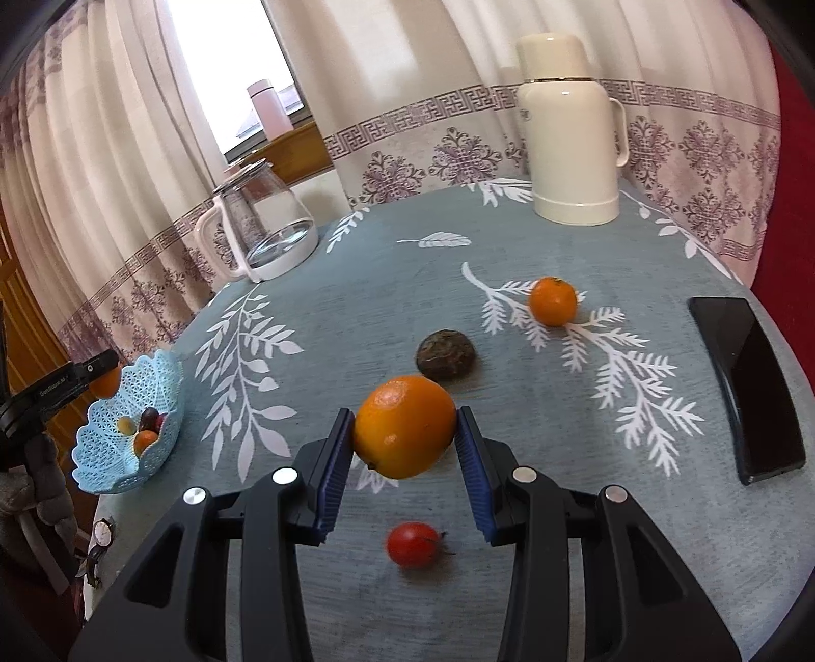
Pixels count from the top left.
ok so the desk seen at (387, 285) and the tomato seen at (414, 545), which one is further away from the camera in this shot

desk

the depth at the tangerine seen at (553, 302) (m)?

0.22

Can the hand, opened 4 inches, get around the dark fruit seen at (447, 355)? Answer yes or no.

yes

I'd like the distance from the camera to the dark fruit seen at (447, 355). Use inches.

9

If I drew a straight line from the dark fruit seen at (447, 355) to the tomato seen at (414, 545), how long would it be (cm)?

13

